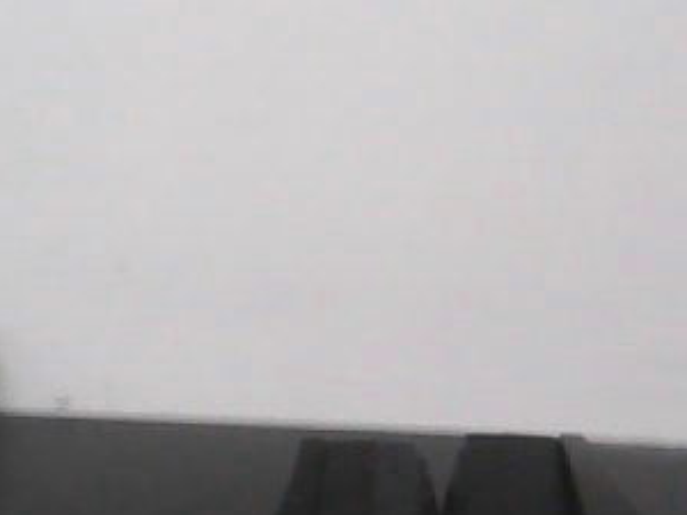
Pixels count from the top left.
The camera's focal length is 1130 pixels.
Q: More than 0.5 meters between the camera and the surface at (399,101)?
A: Yes
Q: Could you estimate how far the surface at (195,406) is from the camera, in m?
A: 0.897
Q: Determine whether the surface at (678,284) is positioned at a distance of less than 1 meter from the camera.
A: Yes
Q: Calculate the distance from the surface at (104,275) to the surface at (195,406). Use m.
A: 0.123
